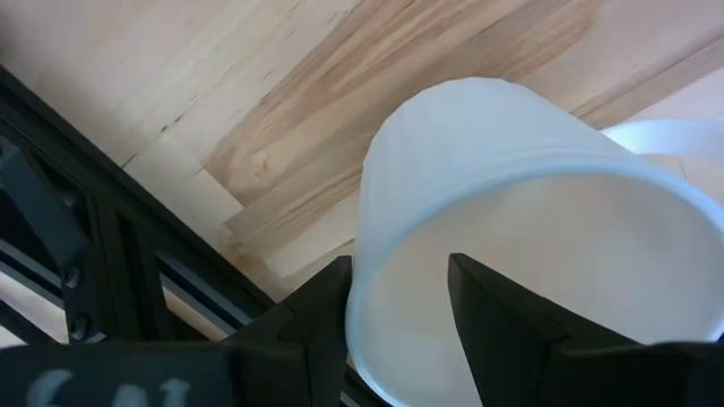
Depth estimate for the white mug seen at (515, 215), please. In cm, please.
~17 centimeters

Depth estimate for the spot at (96, 49), please. In cm, please.
~14 centimeters

Depth estimate for the spot at (545, 94), please. In cm, please.
~15 centimeters

Depth estimate for the spot at (678, 66), please. In cm, please.
~15 centimeters

